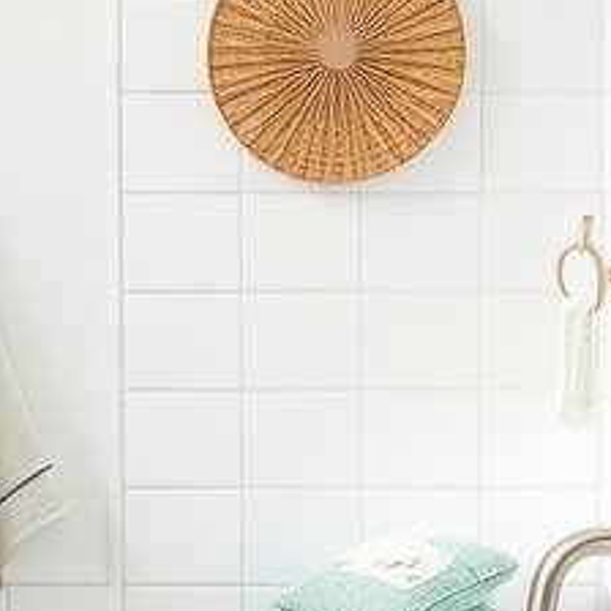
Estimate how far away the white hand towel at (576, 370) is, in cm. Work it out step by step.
Endpoints: (578, 301), (577, 426)
Real span: about 14.4 cm
Span in pixels = sqrt((578 - 577)^2 + (426 - 301)^2) = 125 px
Focal length: about 2380 px
Depth = focal length * real span / span in pixels = 2380 * 14.4 / 125 = 274.2 cm
